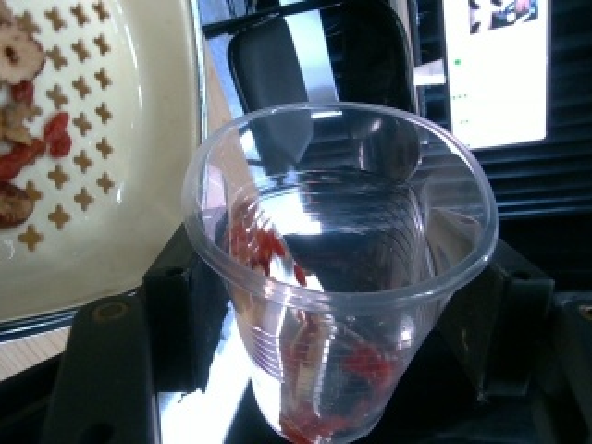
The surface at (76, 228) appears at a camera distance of 12.6 cm.
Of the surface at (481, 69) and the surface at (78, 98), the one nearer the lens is the surface at (78, 98).
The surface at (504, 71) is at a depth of 179.6 cm.
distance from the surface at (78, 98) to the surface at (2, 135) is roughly 3.4 cm
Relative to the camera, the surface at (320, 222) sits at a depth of 13.4 cm.
